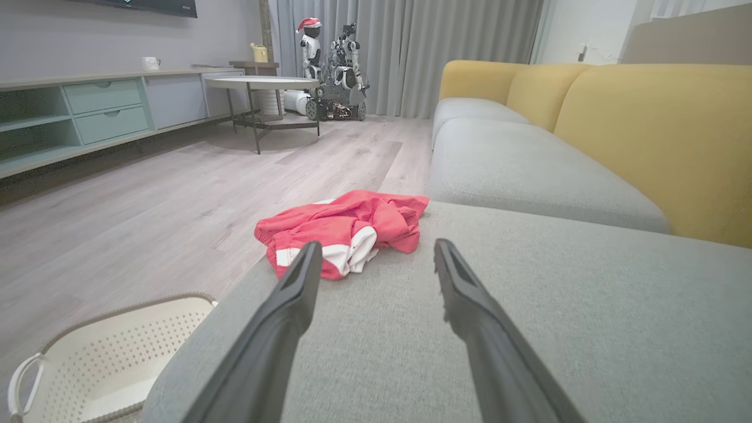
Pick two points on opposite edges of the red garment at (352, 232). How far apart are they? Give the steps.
Physical size ≈ 23.1 cm
Opposite edges: (267, 257), (421, 213)
Size in pixels = √((421 − 267)² + (257 − 213)²) = 160 px
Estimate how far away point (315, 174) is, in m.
1.719
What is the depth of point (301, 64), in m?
3.718
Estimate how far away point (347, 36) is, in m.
3.241
